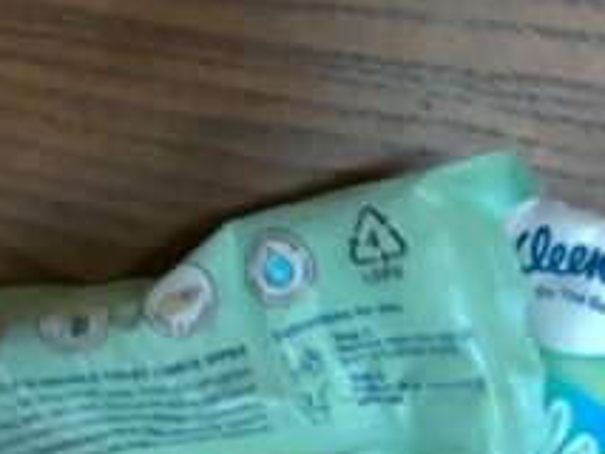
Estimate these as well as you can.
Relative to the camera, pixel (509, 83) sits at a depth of 18.7 cm.
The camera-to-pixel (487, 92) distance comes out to 18.7 cm.
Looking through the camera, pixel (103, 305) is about 16.0 cm away.
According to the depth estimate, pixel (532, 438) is 15.4 cm from the camera.
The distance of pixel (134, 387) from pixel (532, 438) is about 6.8 cm.
